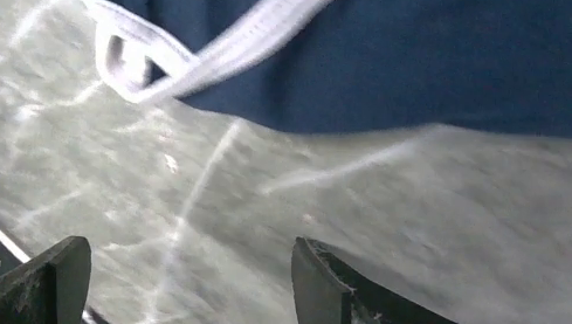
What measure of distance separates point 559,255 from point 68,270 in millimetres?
120

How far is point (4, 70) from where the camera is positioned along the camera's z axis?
167mm

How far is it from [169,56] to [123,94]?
25mm

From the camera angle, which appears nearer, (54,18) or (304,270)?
(304,270)

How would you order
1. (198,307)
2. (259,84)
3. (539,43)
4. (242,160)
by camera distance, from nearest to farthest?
(539,43), (259,84), (242,160), (198,307)

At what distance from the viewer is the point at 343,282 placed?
4.20 inches

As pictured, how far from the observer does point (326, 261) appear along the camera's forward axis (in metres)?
0.122

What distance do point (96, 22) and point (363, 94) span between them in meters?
0.081

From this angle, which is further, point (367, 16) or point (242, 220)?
point (242, 220)

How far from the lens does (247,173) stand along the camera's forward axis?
150 mm

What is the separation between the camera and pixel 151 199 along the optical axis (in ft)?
0.547

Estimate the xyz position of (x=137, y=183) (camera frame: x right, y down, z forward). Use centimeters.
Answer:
(-5.0, 0.7, 16.6)

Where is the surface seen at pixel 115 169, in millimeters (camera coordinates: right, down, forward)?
(-58, 2, 167)

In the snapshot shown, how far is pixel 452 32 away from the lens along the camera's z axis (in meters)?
0.108

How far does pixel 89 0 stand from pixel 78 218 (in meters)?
0.085

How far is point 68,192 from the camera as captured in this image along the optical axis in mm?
180

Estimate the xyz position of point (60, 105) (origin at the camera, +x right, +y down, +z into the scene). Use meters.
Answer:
(-0.077, -0.019, 0.164)

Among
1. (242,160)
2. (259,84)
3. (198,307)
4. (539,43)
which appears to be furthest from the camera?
(198,307)

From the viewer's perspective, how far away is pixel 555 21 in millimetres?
102

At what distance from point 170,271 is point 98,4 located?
94mm

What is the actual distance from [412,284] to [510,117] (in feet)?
0.180

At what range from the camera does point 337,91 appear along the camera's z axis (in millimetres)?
122

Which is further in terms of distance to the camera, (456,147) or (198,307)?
(198,307)
